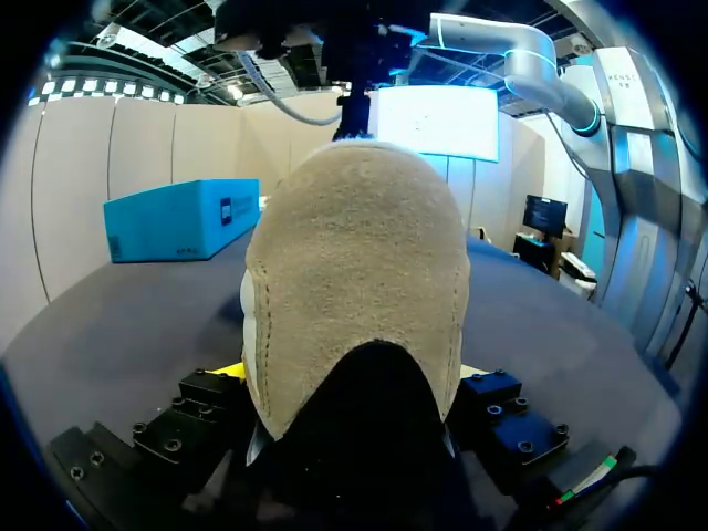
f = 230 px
1. The surface at x=500, y=147 is how far from the camera?
(A) 495 cm
(B) 180 cm
(C) 298 cm
(B)
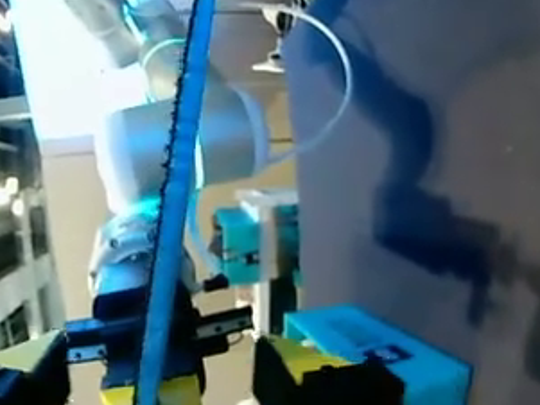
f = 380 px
2. The surface at x=386, y=208 is how far from the camera?
(A) 306 cm
(B) 104 cm
(C) 179 cm
(D) 61 cm
(D)
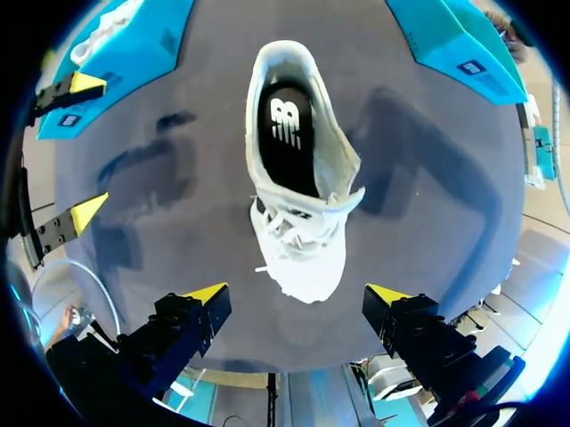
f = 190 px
3. The surface at x=197, y=188 is how far from the camera?
(A) 13 cm
(B) 23 cm
(B)
